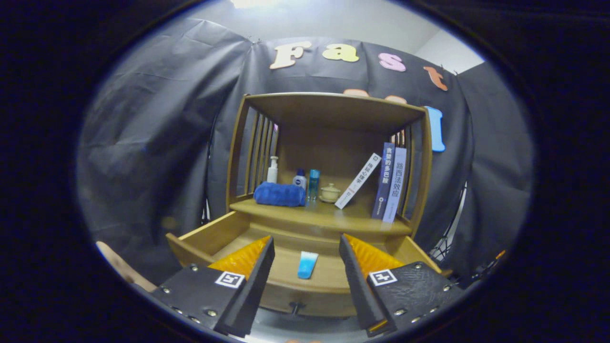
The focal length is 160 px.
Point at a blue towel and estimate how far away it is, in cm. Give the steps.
Position in the image: (276, 194)
Opposite edges: (254, 192), (305, 197)
Apparent size = sqrt((305 - 254)^2 + (197 - 192)^2) = 51 px
Physical size: about 16.8 cm
Distance = focal length * physical size / apparent size = 160 * 16.8 / 51 = 52.7 cm
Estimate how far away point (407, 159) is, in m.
0.45
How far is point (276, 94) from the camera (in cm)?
40.1
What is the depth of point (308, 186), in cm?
71.4
